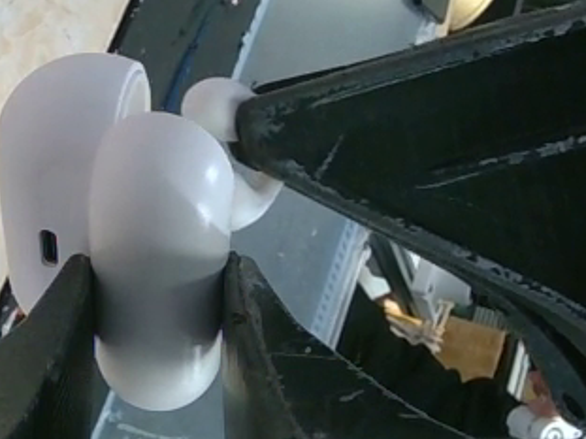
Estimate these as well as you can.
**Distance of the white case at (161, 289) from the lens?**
13.1 centimetres

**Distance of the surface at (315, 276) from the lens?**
77.0 centimetres

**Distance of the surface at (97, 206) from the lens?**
12.6 centimetres

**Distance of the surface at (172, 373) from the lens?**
14.3 centimetres

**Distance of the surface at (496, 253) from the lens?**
16.8 centimetres

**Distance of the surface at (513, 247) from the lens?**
16.9 centimetres

